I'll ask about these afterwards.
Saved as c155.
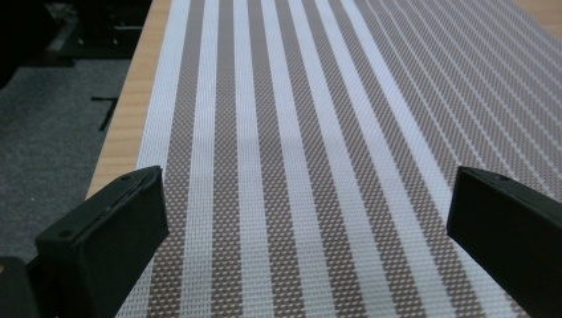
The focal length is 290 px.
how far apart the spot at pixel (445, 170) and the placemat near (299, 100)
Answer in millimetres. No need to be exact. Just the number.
87
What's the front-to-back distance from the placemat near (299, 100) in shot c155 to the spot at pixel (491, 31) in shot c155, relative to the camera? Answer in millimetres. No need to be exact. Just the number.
56
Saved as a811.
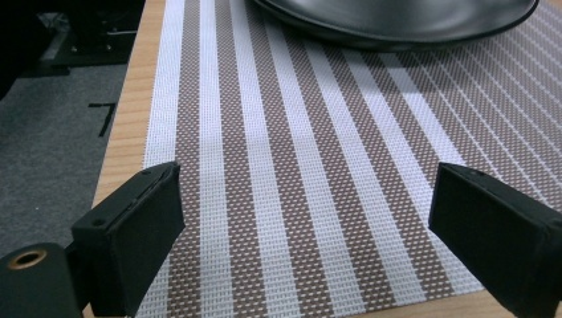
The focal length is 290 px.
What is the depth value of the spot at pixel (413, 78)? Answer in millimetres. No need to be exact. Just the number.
172
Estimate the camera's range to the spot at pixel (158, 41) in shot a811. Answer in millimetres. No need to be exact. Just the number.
190
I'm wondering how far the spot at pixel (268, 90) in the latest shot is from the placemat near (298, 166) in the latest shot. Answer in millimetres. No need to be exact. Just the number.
53
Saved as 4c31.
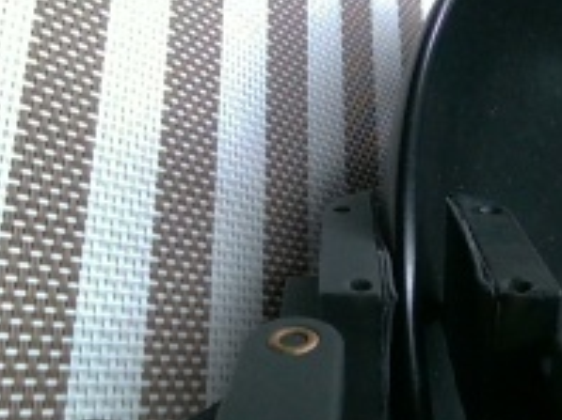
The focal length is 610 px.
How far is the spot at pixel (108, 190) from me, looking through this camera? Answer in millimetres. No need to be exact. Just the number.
105
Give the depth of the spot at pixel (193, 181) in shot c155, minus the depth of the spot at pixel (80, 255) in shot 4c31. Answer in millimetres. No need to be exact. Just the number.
35
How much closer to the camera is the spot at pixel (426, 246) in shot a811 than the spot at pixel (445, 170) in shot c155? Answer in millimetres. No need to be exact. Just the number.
33
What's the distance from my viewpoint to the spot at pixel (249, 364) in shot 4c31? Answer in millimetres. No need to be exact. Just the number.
67
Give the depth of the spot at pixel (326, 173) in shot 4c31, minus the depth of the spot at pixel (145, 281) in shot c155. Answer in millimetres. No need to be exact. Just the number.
30
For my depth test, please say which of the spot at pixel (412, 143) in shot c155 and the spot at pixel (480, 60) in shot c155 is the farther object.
spot at pixel (480, 60) in shot c155
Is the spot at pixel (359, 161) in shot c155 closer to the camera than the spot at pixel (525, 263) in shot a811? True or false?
false
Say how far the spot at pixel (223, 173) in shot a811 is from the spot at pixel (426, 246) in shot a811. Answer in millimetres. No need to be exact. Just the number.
91
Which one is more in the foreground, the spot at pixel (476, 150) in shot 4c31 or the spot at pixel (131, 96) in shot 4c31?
spot at pixel (131, 96) in shot 4c31
